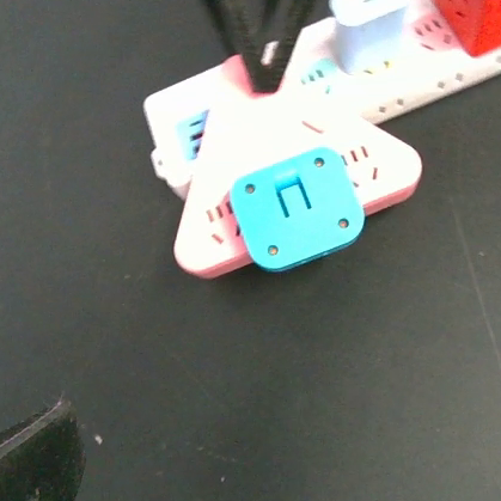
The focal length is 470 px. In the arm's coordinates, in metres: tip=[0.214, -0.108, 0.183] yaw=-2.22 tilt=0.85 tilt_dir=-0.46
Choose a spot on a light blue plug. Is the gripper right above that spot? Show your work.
Light blue plug: at (370, 13)
Spot straight below the gripper: (366, 458)
Offset right in the picture ~ 0.020 m
Offset up in the picture ~ 0.237 m
Picture right, in the arm's axes = (cos(yaw), sin(yaw)) = (cos(-2.22), sin(-2.22)) = (-0.605, -0.797)
Picture up, in the arm's axes = (-sin(yaw), cos(yaw)) = (0.797, -0.605)
Move = offset right * picture right + offset up * picture up = 0.020 * (-0.605, -0.797) + 0.237 * (0.797, -0.605) = (0.177, -0.159) m
New position = tip + move = (0.214, -0.108) + (0.177, -0.159) = (0.391, -0.267) m
Distance to move = sqrt(0.177**2 + (-0.159)**2) = 0.238 m
Lined up (within 0.02 m)? 0.238 >= 0.02, so no
